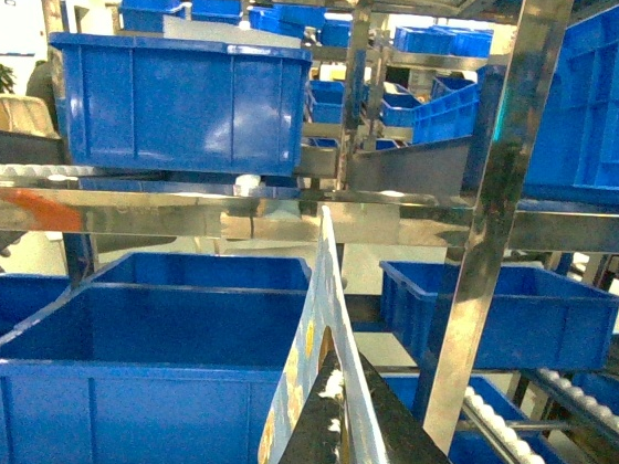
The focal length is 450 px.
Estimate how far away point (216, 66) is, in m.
0.599
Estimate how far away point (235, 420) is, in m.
0.550
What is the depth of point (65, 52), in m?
0.580
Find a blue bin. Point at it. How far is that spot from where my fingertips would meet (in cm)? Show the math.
Where the fingertips would meet: pixel (341, 367), depth ≈ 10.0 cm
Blue bin: pixel (140, 93), depth ≈ 60.2 cm
Ahead = object depth - fingertip depth = 60.2 - 10.0 = 50.2 cm
Right of the fingertips ≈ -22.8 cm
Down from the fingertips ≈ -25.9 cm
Straight-line distance = sqrt(ahead^2 + right^2 + down^2) = sqrt(50.2^2 + (-22.8)^2 + (-25.9)^2) = 60.9 cm
